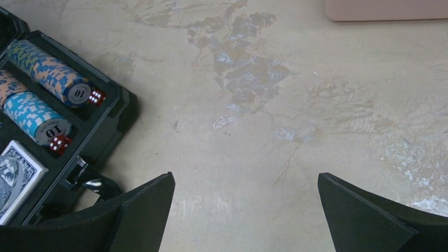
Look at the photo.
Aligning the TCP with the case @ (101,124) requires a shift to the left.
The gap between the jaw tips and the lid is about 42.7 centimetres.
To be level with the case @ (101,124), the gripper must still advance 12.5 centimetres.
